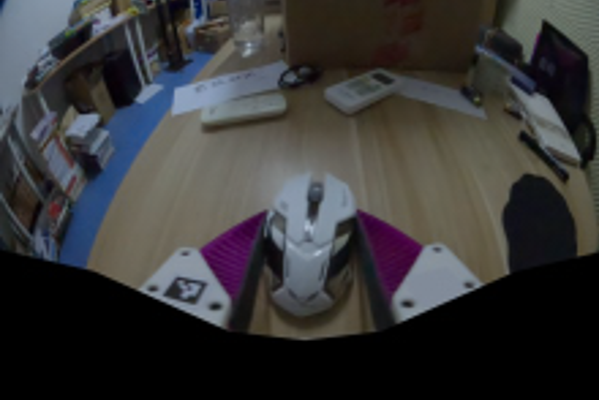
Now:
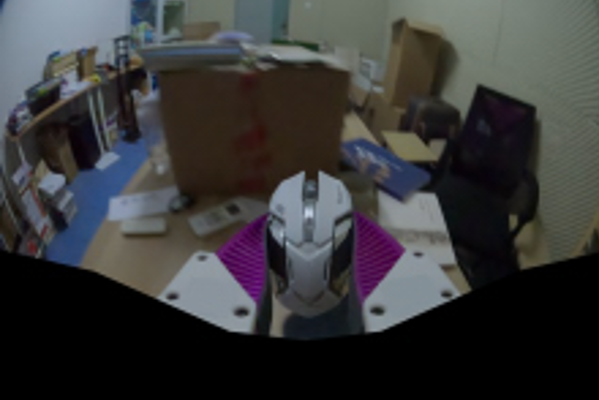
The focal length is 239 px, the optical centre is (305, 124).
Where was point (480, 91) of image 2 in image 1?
[545, 28]
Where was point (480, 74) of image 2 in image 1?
[539, 14]
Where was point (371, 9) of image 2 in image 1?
out of view
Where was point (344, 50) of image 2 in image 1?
out of view
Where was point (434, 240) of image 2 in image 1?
[563, 135]
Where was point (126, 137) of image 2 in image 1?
[169, 67]
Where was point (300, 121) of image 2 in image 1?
out of view
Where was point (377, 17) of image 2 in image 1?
out of view
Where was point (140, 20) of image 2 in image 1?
out of view
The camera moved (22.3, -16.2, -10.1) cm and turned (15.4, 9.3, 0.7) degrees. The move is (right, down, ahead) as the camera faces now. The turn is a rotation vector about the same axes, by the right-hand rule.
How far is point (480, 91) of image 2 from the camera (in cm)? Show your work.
In image 1: (545, 28)
Lens distortion: too large to triangulate
Depth by eye ~ 110.3 cm
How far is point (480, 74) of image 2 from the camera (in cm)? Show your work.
In image 1: (539, 14)
Lens distortion: too large to triangulate
Depth by eye ~ 147.2 cm
